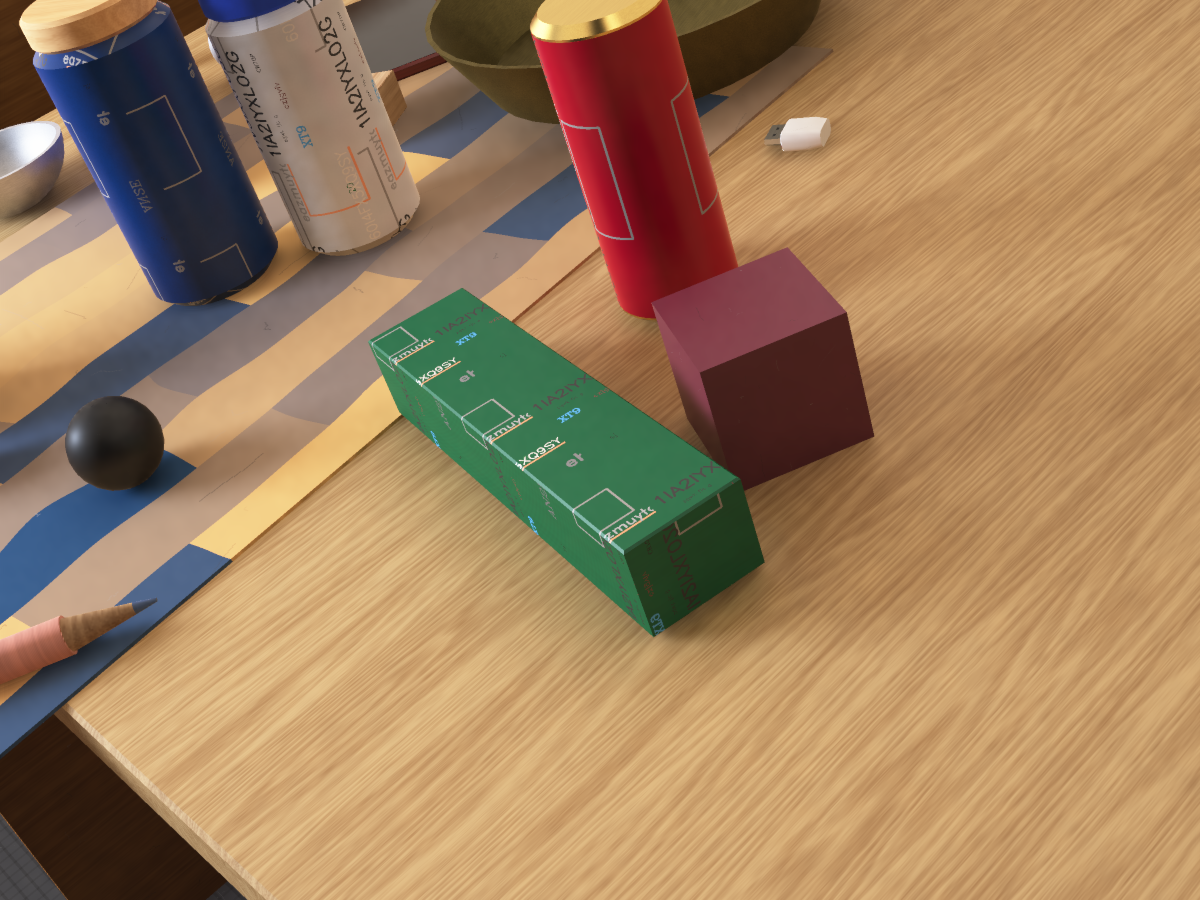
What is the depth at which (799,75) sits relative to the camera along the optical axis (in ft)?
2.621

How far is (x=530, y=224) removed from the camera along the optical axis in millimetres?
752

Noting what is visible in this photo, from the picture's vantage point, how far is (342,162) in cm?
74.7

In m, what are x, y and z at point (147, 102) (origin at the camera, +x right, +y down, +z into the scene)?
(-0.207, -0.159, 0.717)

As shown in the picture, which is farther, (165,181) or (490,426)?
(165,181)

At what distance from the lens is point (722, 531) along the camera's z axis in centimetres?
49.9

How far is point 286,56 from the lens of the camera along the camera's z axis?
2.340ft

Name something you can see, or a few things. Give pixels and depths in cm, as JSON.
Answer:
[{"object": "plug", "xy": [799, 134], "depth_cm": 73.1}, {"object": "jar", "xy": [153, 144], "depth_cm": 72.6}]

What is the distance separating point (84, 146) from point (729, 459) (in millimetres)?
373

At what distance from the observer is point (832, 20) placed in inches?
33.26

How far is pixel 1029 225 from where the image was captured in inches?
24.92

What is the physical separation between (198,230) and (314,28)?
114 millimetres

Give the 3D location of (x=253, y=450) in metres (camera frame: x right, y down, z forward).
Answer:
(-0.146, 0.000, 0.661)

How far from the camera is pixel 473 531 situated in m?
0.576

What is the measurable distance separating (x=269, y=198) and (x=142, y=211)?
12.6 cm

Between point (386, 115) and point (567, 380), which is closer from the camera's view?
point (567, 380)

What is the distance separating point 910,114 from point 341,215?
0.906 ft

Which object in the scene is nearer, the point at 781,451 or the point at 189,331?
the point at 781,451
